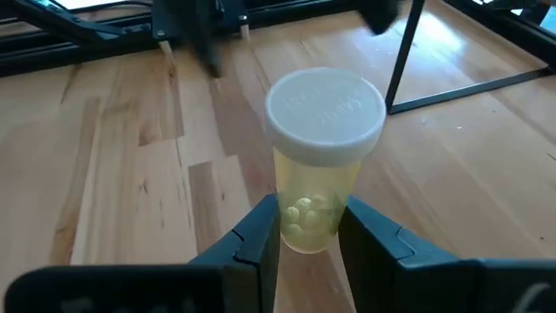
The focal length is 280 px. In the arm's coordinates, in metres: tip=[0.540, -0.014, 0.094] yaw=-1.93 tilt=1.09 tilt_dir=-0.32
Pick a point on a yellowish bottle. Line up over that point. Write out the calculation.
Yellowish bottle: at (325, 103)
Spot straight below the gripper: (310, 204)
Error right in the picture ≈ 0.003 m
Error up in the picture ≈ -0.007 m (measured parallel to the ground, though from here the point appears above the landing spot)
Picture right, in the arm's axes = (cos(yaw), sin(yaw)) = (cos(-1.93), sin(-1.93)) = (-0.352, -0.936)
Picture up, in the arm's axes = (-sin(yaw), cos(yaw)) = (0.936, -0.352)
Move = error right × picture right + error up × picture up = 0.003 × (-0.352, -0.936) + (-0.007) × (0.936, -0.352) = (-0.008, 0.000) m
Goal = tip + move = (0.540, -0.014) + (-0.008, 0.000) = (0.532, -0.014) m
Length of the move = √((-0.008)² + 0.000²) = 0.008 m
Lined up before moving (within 0.02 m)? 0.008 < 0.02, so yes
